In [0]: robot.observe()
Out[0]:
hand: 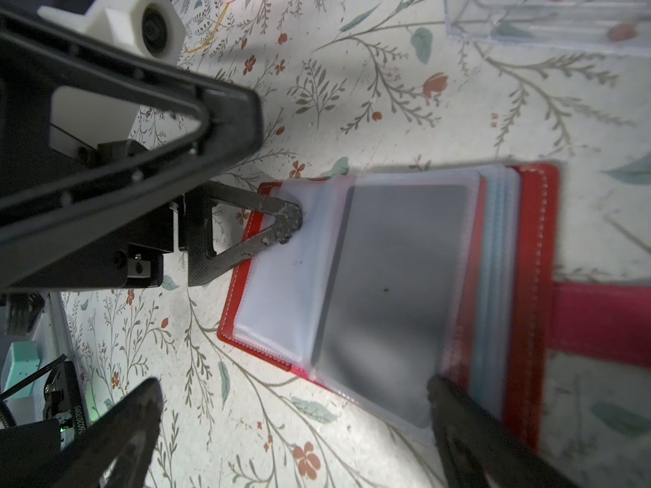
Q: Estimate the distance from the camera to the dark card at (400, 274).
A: ~4.9 inches
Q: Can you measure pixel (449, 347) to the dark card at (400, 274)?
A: ~1.3 inches
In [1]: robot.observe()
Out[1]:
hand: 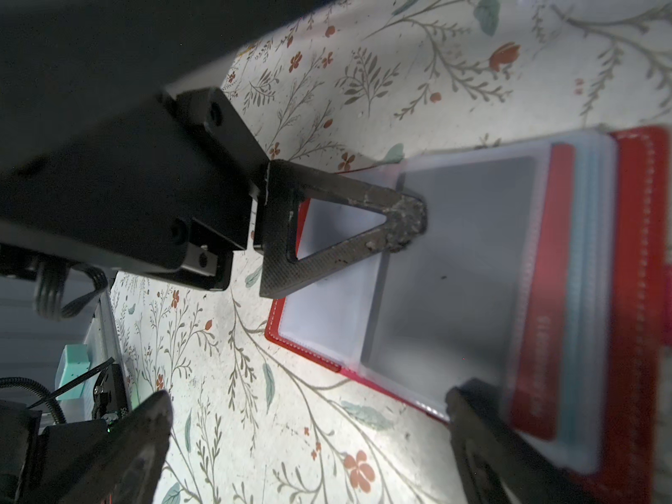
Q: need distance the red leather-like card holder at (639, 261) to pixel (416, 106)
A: ~4.3 inches
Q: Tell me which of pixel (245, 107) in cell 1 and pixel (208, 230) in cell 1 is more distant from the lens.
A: Pixel (245, 107) in cell 1
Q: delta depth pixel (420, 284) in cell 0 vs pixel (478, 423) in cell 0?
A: ~1.5 inches
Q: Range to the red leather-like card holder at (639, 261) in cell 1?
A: ~3.5 inches
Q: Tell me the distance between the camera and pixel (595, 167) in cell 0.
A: ~4.1 inches
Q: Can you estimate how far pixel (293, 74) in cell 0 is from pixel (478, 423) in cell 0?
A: ~8.5 inches
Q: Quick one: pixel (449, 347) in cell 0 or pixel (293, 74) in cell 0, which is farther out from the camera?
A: Pixel (293, 74) in cell 0
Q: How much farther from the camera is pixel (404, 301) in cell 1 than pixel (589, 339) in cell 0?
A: 1.4 inches
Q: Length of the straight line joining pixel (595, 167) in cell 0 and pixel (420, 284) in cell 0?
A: ~2.7 inches
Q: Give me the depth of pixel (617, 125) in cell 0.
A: ~4.1 inches
